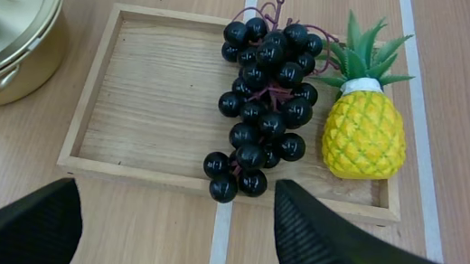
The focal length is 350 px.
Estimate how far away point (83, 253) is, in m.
0.262
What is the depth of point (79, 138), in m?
0.285
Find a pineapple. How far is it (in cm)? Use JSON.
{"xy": [363, 136], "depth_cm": 23.9}
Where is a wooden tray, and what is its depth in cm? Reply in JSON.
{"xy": [146, 125], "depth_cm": 30.0}
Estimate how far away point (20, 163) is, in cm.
29.2
